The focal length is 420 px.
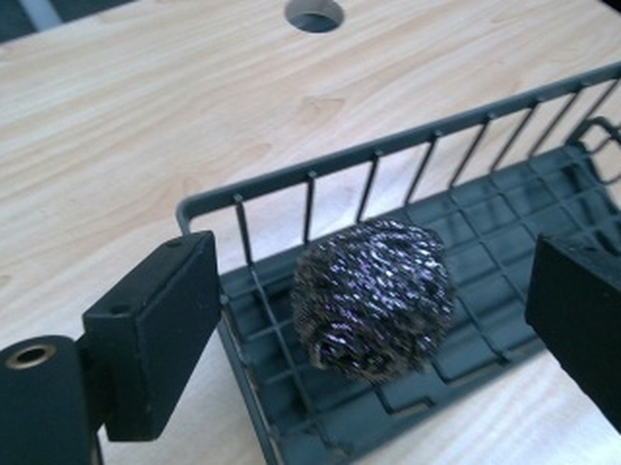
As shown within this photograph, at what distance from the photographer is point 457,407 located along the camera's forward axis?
0.21 m

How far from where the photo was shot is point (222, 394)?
0.21m

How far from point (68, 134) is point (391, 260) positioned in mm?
239

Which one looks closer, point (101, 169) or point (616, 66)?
point (616, 66)

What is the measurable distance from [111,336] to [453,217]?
188 millimetres

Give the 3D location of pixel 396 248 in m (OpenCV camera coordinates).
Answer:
(0.029, 0.006, 0.139)

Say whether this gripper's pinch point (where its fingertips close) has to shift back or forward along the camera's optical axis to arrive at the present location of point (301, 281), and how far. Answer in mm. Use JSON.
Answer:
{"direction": "forward", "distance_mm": 34}

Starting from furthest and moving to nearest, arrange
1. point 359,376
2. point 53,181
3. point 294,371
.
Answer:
point 53,181 → point 294,371 → point 359,376

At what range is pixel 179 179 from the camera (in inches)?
10.40

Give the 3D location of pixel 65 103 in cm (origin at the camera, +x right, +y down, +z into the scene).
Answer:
(-16.3, -8.6, 28.7)

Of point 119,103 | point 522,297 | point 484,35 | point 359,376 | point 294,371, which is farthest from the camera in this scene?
point 484,35

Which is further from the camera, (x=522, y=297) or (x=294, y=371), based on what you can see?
(x=522, y=297)

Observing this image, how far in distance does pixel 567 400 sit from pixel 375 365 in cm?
14.3

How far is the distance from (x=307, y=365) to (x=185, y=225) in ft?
0.32

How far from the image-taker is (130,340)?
0.07 m

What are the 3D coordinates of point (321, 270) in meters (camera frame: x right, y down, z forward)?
(0.004, 0.012, 0.139)

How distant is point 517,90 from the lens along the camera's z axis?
0.32 metres

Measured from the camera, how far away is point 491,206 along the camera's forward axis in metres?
0.22

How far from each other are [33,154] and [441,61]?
0.30m

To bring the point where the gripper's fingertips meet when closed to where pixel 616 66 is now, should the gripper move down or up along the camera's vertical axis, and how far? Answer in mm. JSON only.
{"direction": "up", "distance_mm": 84}

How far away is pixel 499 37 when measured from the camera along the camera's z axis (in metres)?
0.35

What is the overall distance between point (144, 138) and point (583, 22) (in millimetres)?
392

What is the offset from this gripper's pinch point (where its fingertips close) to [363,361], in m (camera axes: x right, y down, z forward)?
(0.002, 0.035, 0.025)

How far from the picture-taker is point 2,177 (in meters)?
0.26

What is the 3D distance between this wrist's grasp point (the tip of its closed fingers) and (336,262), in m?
0.03

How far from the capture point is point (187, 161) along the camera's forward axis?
27.1 centimetres

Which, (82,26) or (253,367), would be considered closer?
(253,367)
